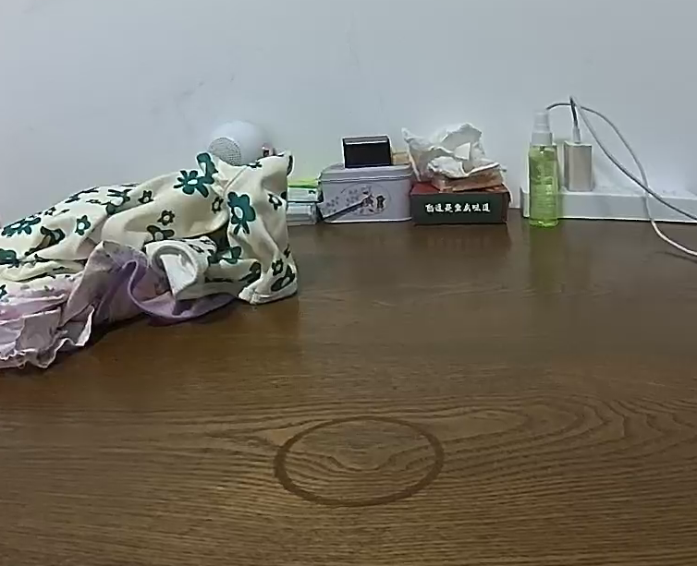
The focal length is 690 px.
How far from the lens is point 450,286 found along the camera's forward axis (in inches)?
21.40

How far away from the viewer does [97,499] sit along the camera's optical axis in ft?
0.949

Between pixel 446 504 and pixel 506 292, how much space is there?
280mm

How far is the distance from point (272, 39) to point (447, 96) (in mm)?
222

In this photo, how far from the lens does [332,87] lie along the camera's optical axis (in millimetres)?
823

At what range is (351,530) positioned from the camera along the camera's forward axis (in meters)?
0.258

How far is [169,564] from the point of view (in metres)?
0.242

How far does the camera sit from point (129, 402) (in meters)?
0.387

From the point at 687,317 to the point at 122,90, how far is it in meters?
0.735

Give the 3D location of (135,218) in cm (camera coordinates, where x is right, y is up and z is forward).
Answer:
(-15.9, 5.3, 50.8)

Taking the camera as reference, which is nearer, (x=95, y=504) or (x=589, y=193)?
(x=95, y=504)

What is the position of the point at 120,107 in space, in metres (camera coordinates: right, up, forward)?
(-0.298, 0.246, 0.879)

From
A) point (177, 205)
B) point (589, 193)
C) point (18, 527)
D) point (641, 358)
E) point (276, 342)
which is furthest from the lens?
point (589, 193)

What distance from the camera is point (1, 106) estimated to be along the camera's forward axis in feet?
2.977

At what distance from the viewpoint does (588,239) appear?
663 mm

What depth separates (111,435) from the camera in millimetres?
347

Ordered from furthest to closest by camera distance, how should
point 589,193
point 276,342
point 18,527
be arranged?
1. point 589,193
2. point 276,342
3. point 18,527

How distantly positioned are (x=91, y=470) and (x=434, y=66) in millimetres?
635

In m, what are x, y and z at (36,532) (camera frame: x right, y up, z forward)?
(-0.136, -0.104, 0.265)

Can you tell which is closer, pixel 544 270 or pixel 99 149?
pixel 544 270

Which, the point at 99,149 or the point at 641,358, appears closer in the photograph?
the point at 641,358

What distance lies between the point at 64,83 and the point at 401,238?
53.0cm

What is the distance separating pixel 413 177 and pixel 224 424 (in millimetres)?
501
